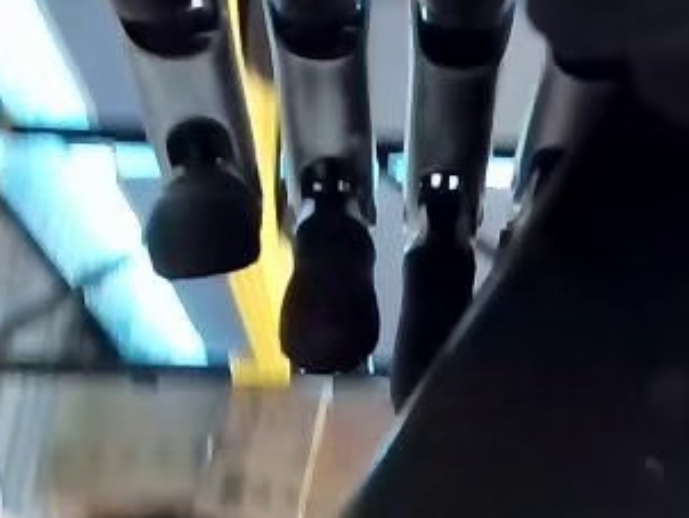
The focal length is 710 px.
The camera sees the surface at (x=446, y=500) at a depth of 6.7 centimetres.
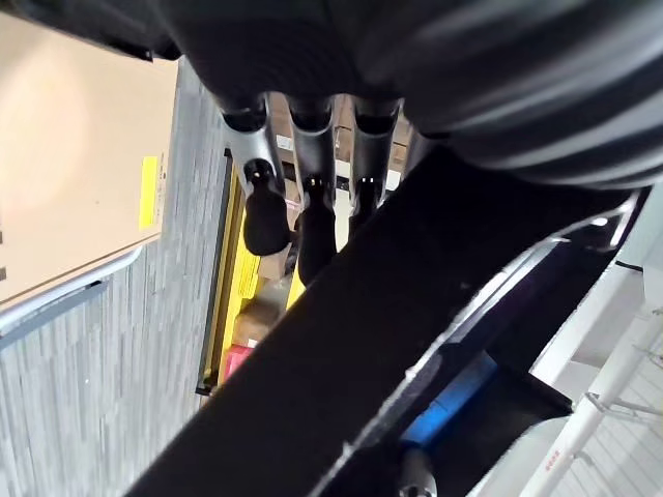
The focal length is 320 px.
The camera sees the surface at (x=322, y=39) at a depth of 6.8 centimetres.
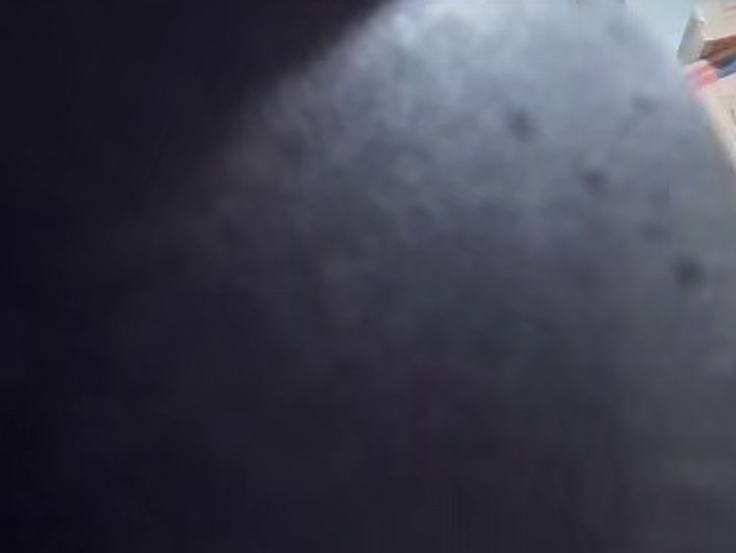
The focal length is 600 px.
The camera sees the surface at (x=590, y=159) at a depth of 10.5 centimetres.
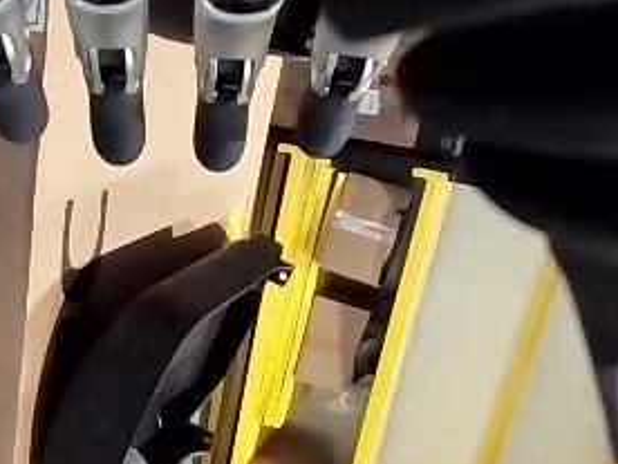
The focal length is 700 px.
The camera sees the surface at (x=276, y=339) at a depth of 177.1 centimetres.
